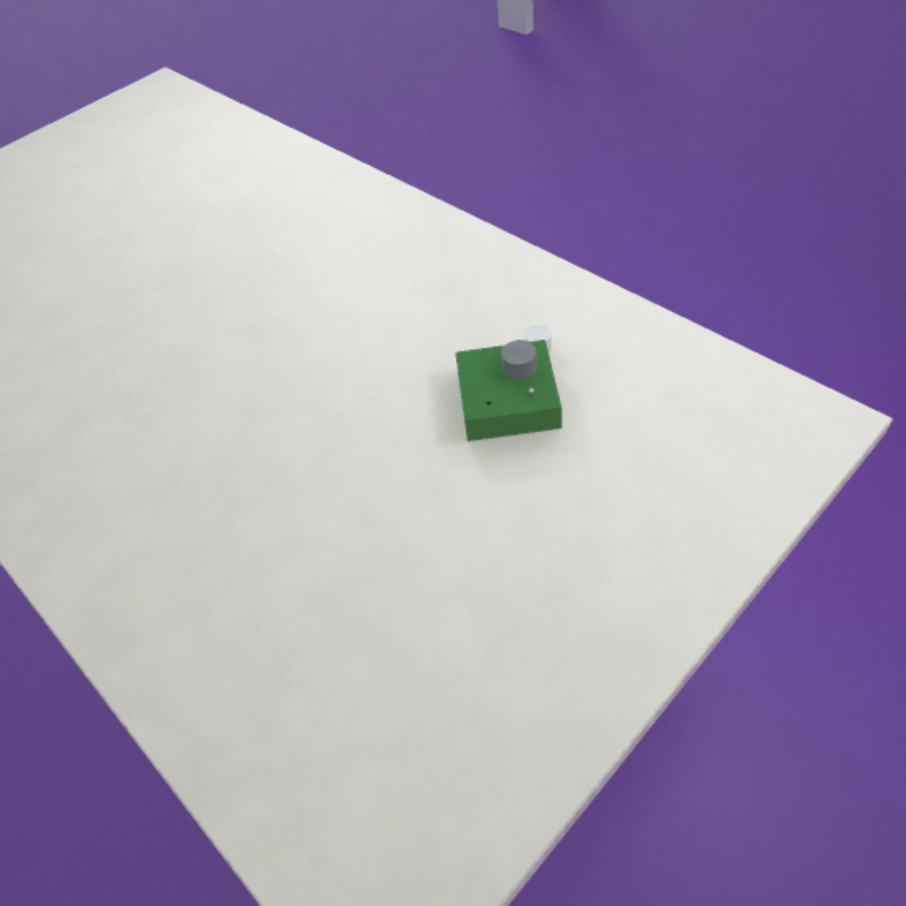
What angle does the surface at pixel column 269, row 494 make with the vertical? around 90 deg
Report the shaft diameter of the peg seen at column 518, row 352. around 4 centimeters
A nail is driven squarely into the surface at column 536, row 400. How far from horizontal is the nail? around 86 deg
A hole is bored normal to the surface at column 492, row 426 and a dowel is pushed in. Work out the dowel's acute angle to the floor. around 1 deg
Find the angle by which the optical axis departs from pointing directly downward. around 39 deg
